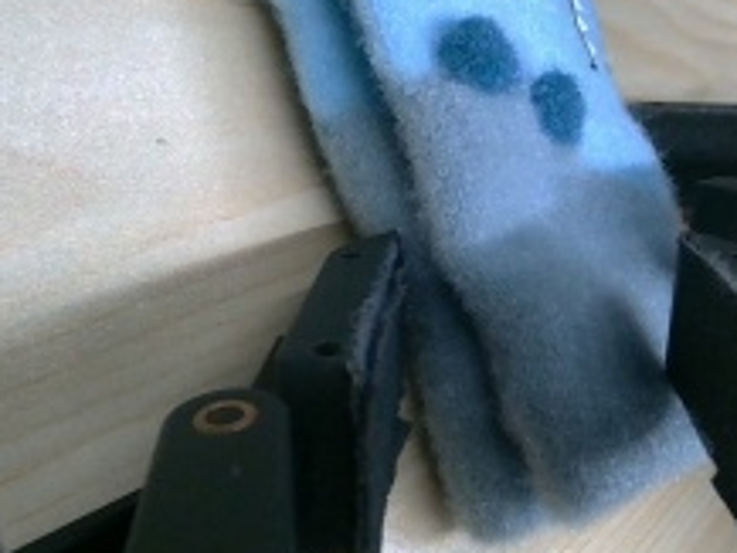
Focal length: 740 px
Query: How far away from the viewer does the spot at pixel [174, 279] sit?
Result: Depth: 9.5 cm.
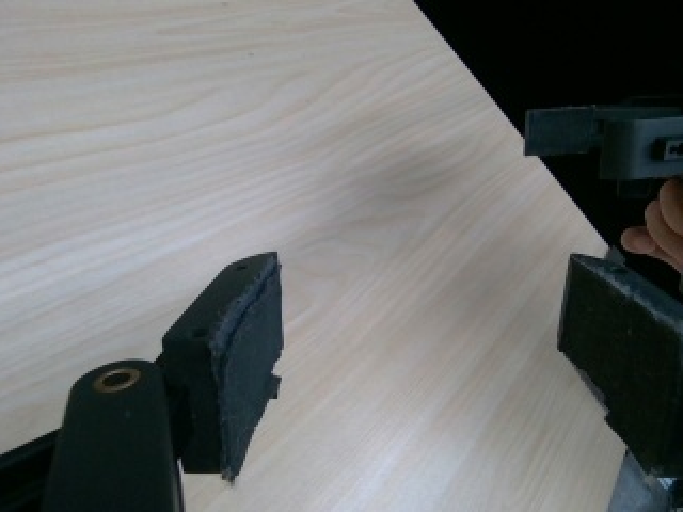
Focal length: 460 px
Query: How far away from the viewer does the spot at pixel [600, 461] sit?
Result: Depth: 31.2 cm.
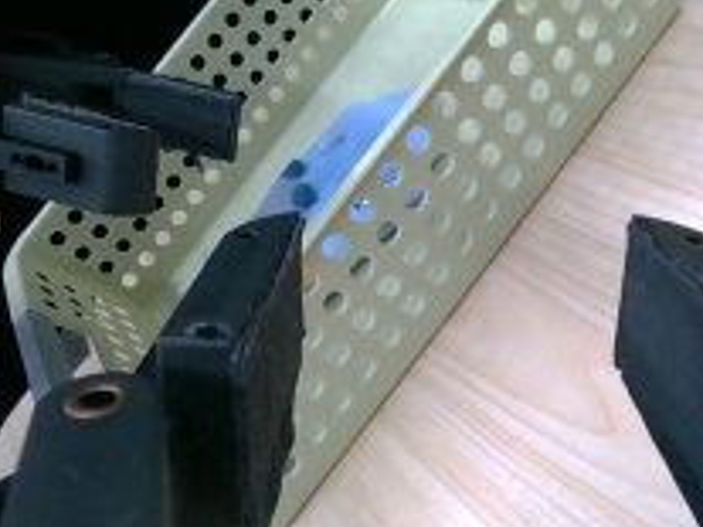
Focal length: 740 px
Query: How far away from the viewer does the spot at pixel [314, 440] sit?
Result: Depth: 27.9 cm.
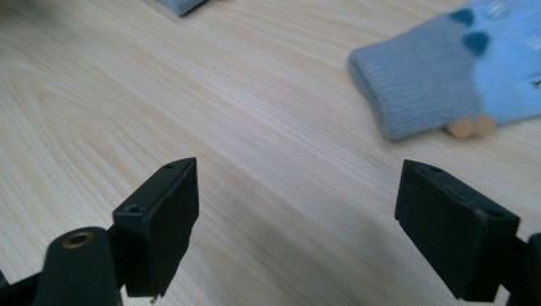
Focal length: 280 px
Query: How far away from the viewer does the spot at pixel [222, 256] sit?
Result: Depth: 12.0 cm.
